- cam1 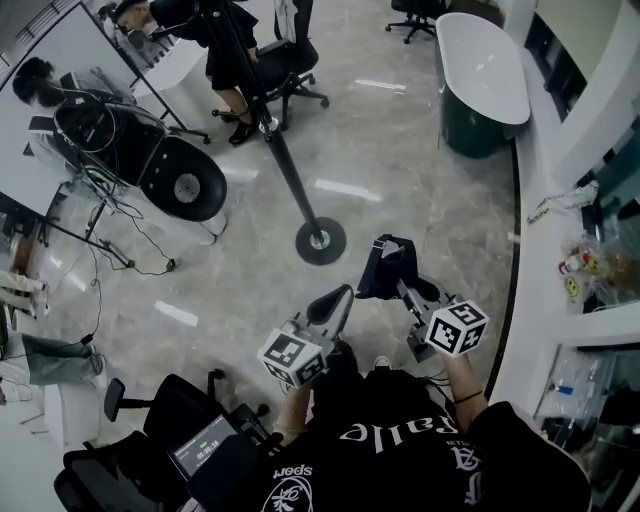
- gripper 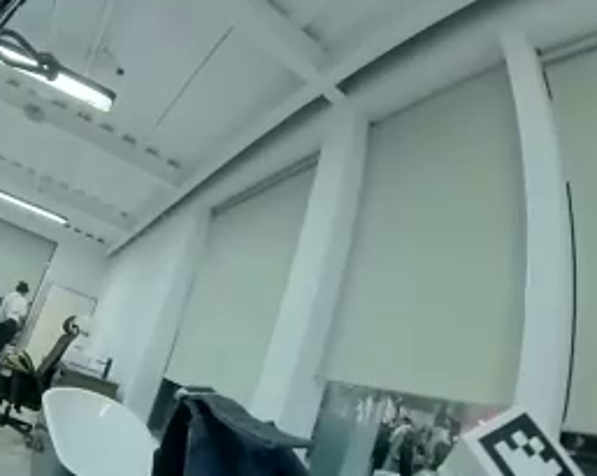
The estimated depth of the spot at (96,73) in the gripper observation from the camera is 2.57 m.
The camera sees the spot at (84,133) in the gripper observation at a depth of 3.06 m.
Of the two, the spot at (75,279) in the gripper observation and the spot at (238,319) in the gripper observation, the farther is the spot at (75,279) in the gripper observation.
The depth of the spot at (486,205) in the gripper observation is 1.42 m.
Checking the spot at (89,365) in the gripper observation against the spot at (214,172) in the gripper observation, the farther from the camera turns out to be the spot at (214,172) in the gripper observation.
